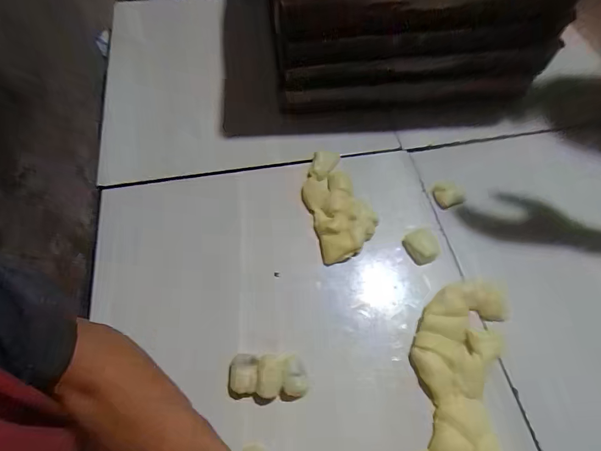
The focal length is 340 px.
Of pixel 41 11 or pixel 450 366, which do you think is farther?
pixel 450 366

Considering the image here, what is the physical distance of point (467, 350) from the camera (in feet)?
1.372

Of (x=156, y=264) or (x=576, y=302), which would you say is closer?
(x=576, y=302)

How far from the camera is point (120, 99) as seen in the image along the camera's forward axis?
41.0 cm

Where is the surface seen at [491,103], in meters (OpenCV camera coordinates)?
(0.371, -0.236, 0.665)

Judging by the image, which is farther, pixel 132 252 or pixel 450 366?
pixel 132 252

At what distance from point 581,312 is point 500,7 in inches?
17.32

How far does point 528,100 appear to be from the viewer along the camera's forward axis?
677 millimetres

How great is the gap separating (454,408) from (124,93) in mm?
523

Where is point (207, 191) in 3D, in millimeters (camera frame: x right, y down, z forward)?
(-154, -56, 569)

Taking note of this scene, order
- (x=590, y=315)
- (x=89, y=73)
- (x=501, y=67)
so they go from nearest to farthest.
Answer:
(x=89, y=73) < (x=590, y=315) < (x=501, y=67)

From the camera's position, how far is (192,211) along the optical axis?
59.6 centimetres

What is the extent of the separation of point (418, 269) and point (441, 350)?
0.373ft

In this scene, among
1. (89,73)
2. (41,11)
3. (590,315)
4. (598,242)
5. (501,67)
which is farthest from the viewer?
(501,67)

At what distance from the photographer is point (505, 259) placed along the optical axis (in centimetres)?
50.7

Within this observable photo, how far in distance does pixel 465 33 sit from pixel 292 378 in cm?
55.2

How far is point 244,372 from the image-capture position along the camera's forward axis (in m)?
0.391

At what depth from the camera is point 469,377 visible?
403 millimetres

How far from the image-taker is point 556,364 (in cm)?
46.2

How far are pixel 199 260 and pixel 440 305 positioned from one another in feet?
1.428

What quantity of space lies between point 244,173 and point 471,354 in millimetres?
408

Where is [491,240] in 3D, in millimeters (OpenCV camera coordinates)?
(291, 23, 521)

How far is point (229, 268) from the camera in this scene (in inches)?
26.48
